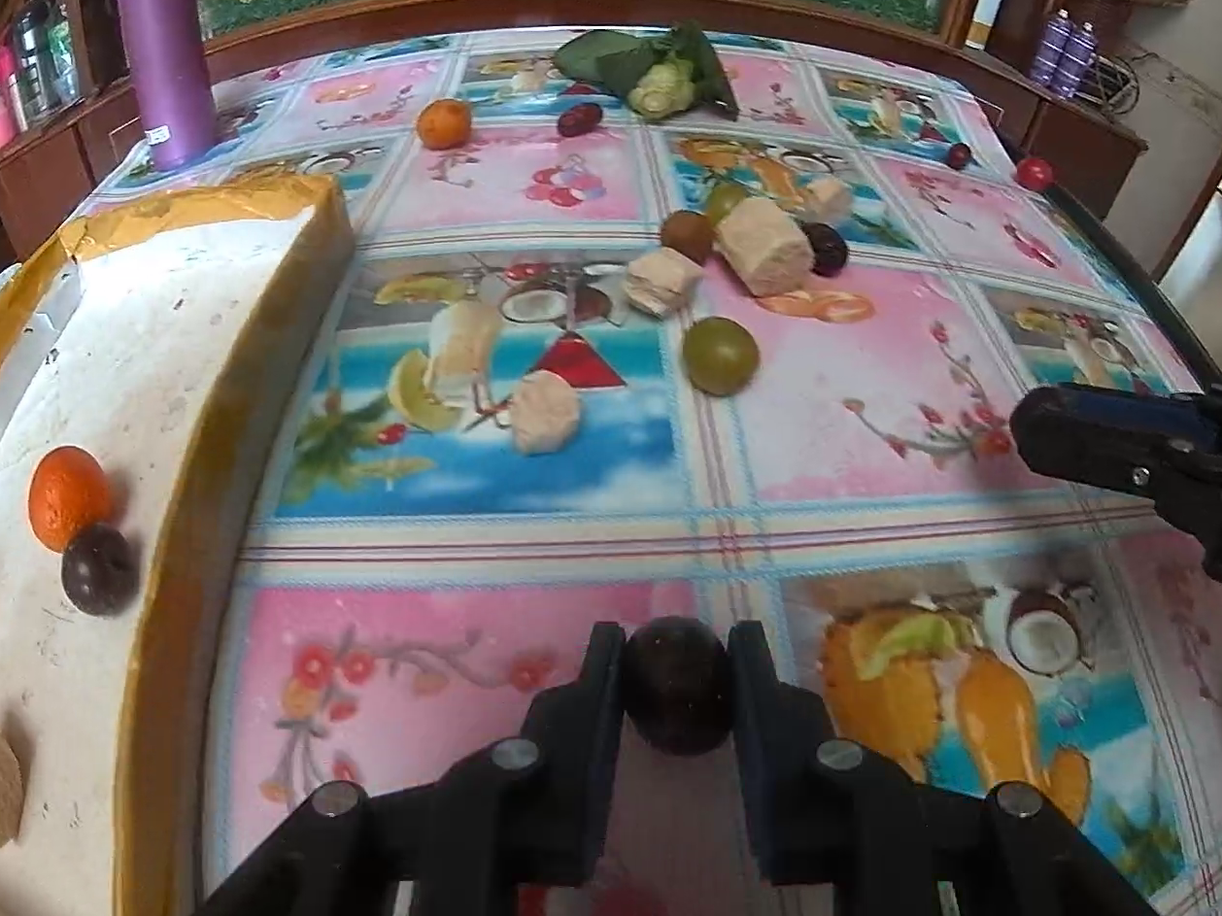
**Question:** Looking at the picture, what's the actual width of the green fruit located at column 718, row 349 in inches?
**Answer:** roughly 1.0 inches

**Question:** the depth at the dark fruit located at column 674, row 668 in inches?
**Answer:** It's about 4.1 inches away.

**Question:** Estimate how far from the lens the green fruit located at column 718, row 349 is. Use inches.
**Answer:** I'd say 7.2 inches.

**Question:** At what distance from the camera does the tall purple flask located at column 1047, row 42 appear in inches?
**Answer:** 34.6 inches.

